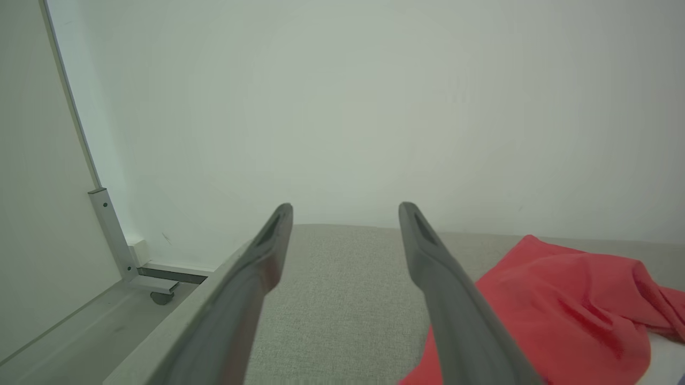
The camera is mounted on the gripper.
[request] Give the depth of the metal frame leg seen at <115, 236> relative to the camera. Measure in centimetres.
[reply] Around 73.2 cm.
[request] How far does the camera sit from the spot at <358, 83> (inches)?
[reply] Roughly 23.2 in.
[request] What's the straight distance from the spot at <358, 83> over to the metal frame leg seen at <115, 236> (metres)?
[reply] It comes to 0.808 m.
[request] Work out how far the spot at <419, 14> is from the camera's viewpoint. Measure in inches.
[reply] About 20.6 in.
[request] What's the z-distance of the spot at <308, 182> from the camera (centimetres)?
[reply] The depth is 69.0 cm.
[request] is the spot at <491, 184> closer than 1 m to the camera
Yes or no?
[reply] Yes.
